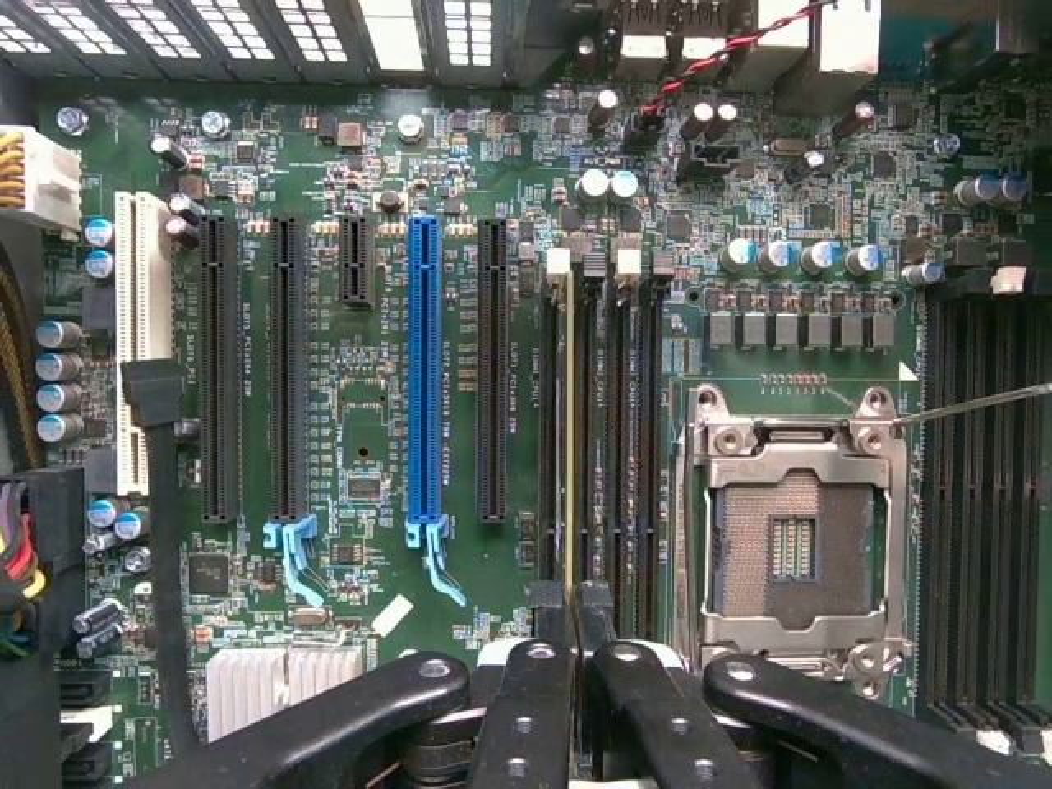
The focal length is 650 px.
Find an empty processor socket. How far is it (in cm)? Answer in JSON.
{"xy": [793, 544], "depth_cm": 20.4}
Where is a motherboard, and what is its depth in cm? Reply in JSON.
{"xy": [364, 413], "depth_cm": 19.9}
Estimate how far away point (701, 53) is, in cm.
18.6
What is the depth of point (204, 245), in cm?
18.8
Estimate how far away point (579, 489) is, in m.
0.201
